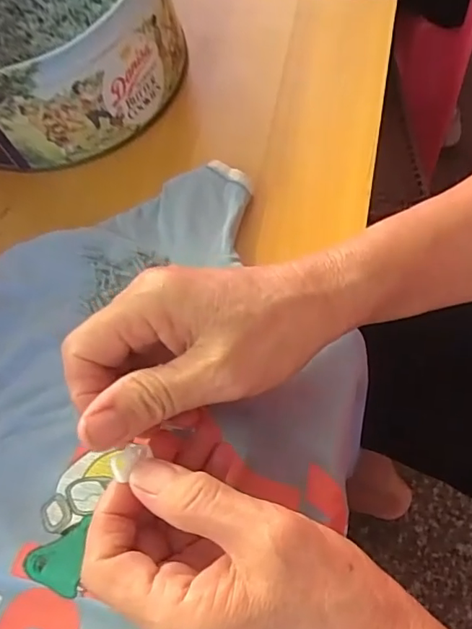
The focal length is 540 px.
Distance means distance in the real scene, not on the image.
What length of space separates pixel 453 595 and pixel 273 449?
1.915 ft

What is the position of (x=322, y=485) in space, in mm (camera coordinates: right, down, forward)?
(45, 89, 266)

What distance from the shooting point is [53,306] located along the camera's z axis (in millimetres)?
335

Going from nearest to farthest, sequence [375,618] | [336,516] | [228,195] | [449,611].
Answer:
[375,618]
[336,516]
[228,195]
[449,611]

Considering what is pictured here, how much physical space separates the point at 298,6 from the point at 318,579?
41.7 centimetres

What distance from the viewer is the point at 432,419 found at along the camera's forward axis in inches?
15.32

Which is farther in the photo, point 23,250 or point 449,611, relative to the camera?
point 449,611

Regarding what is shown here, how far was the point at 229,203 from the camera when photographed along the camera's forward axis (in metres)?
0.351

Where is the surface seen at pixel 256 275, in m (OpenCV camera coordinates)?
(0.010, -0.015, 0.238)

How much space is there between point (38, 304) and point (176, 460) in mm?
143

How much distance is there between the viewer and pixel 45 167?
1.294ft

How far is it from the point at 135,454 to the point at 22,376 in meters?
0.118

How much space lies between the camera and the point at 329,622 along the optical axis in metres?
0.182

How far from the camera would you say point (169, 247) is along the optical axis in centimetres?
34.7

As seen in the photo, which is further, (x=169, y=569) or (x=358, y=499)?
(x=358, y=499)

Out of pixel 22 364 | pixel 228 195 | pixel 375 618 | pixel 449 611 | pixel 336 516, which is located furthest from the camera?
pixel 449 611

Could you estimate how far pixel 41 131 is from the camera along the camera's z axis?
1.205ft

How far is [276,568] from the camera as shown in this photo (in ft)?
0.601

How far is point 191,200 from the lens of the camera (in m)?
0.355

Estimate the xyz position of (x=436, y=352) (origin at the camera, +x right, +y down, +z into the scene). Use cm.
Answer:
(14.8, 2.9, 37.8)

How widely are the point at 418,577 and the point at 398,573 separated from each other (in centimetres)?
2.8

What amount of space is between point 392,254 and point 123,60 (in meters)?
0.215
